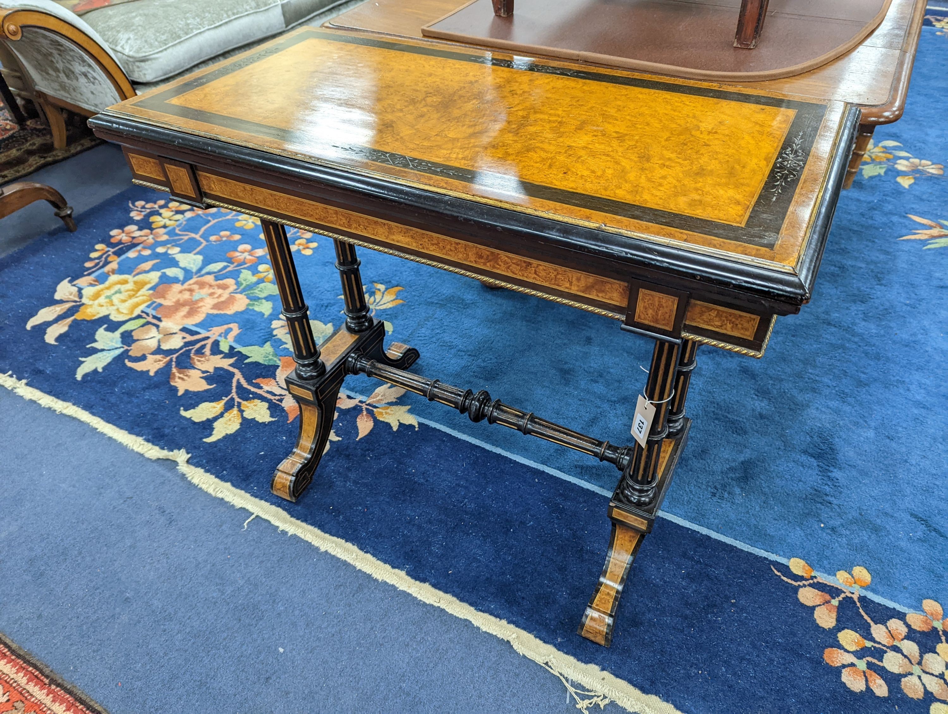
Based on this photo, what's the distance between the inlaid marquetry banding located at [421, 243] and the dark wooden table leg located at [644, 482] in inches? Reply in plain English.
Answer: I'd say 18.6 in.
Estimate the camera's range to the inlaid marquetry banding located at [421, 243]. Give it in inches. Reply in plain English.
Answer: Looks like 39.5 in.
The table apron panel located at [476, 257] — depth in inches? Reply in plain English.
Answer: Depth: 38.3 in.
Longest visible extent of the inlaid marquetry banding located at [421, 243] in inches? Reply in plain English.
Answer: 21.2 in.
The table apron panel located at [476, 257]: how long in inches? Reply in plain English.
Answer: Looks like 30.4 in.
